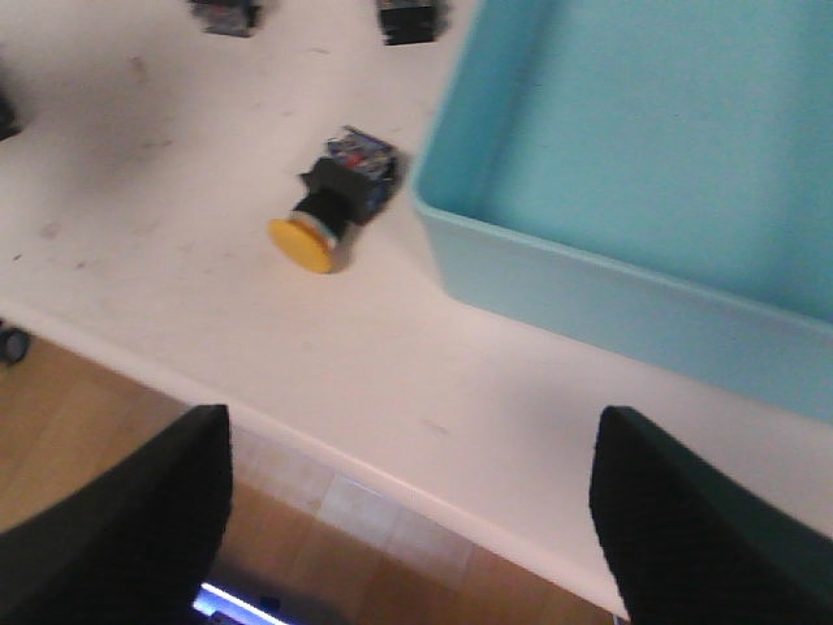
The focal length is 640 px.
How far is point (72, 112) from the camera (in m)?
0.394
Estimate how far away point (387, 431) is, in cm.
30.7
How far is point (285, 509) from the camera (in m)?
1.029
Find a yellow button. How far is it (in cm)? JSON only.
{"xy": [300, 241], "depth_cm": 31.7}
